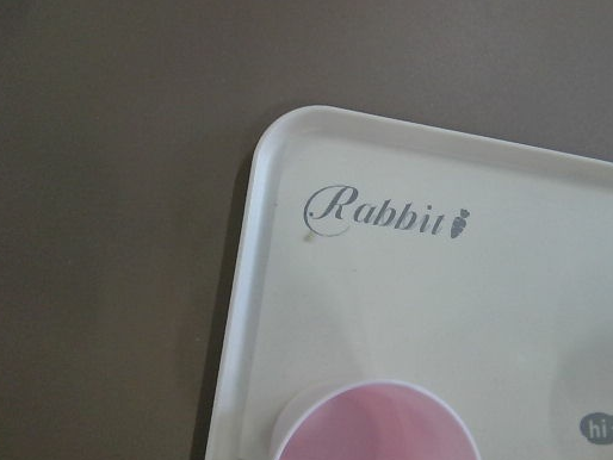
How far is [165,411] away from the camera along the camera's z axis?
257 mm

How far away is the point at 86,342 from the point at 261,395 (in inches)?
3.30

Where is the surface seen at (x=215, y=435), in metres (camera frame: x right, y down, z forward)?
(-0.041, 0.094, 0.254)

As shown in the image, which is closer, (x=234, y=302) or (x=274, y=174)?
(x=234, y=302)

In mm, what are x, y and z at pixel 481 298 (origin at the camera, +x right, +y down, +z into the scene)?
(91, 36, 287)

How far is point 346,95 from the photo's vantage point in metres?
0.29

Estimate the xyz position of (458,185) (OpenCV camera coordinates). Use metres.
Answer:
(0.082, -0.024, 0.295)

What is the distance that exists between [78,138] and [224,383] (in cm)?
13.5

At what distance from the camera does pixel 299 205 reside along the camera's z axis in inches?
11.03

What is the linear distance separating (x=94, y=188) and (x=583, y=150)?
0.26m

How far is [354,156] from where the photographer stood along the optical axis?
288 millimetres

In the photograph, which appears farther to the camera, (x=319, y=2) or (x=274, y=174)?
(x=319, y=2)

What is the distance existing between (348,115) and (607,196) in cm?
15.7

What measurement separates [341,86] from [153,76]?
9.6 centimetres

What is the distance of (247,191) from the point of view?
10.97 inches

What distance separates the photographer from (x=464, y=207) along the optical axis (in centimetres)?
29.3

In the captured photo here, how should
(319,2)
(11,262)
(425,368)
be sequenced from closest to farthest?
(11,262) → (425,368) → (319,2)

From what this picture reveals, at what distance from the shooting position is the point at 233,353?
260mm

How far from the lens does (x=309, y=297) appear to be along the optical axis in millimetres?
274

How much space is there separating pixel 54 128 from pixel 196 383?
139mm

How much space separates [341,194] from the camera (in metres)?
0.28

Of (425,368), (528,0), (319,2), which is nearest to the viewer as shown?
(425,368)

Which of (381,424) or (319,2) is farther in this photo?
(319,2)
